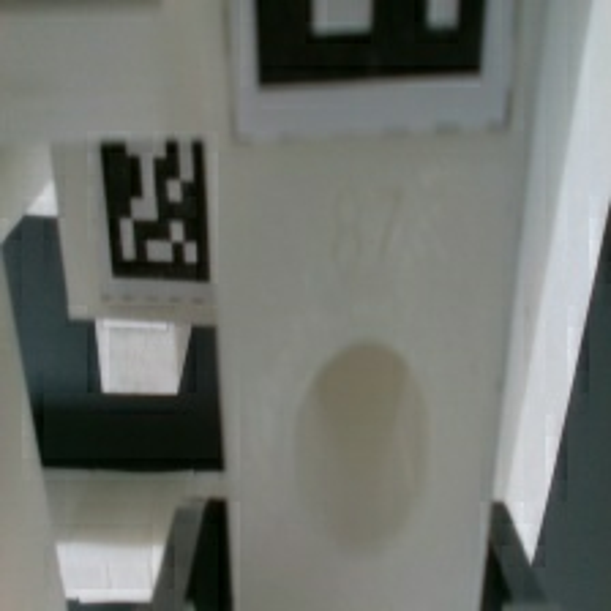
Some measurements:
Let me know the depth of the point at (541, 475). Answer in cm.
Roughly 19.9 cm.
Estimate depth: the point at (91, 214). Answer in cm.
The point at (91, 214) sits about 8.1 cm away.
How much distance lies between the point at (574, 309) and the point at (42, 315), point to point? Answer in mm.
Somewhere around 234 mm.
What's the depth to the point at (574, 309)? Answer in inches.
That's 6.9 in.
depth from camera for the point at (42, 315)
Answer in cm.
The point at (42, 315) sits about 20.2 cm away.
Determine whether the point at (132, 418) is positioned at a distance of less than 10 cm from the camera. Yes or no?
No.
